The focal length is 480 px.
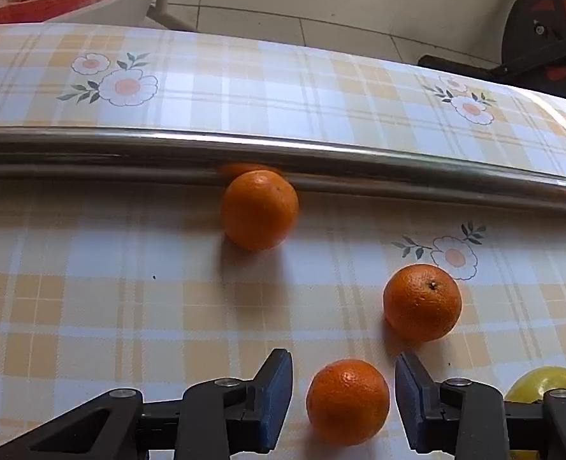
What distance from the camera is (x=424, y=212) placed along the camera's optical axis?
0.28 metres

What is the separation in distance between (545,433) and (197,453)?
0.223ft

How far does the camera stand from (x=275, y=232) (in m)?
0.22

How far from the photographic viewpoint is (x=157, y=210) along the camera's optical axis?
0.24 meters

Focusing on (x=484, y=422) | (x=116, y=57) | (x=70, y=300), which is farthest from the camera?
(x=116, y=57)

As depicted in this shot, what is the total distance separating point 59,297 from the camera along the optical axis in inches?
7.83

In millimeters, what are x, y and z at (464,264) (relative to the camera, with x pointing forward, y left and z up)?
(264, -106, -20)

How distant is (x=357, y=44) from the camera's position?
133.6 centimetres

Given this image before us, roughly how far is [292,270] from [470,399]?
150mm

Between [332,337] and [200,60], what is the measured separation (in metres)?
0.22

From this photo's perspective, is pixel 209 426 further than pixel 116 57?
No

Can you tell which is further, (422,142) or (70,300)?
(422,142)

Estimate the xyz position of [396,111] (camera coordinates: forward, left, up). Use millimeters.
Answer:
(337, -82, 88)

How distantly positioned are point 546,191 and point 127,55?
30.6cm

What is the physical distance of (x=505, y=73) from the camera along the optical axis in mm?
1224

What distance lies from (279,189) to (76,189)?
0.358 ft

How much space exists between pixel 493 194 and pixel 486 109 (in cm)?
13.3

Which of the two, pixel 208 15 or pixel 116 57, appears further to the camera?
pixel 208 15

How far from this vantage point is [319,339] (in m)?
0.22

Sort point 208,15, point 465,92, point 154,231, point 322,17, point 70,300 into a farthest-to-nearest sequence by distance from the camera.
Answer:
1. point 322,17
2. point 208,15
3. point 465,92
4. point 154,231
5. point 70,300

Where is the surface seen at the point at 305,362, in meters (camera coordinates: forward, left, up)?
(0.208, -0.009, -0.059)

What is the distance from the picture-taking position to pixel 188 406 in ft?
0.30

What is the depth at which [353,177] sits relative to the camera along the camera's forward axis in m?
0.26
